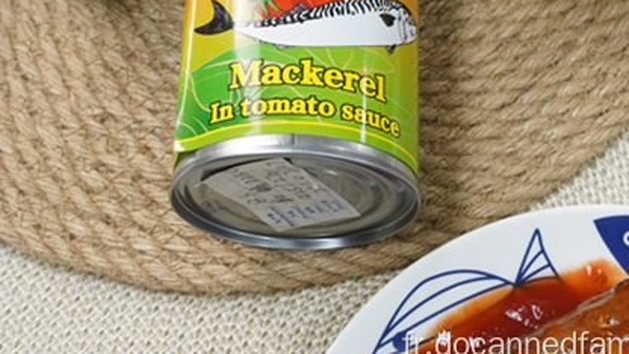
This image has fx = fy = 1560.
- Give an estimate of the overall length of the can lid seen at <295, 192>. A rough figure will do. Tell me briefly.
- 8 centimetres, roughly.
- what is distance between the can lid seen at <295, 192> and the canned mackerel tin seen at <301, 44>
A rough figure will do. Tell me briefly.
- Looks like 5 centimetres.
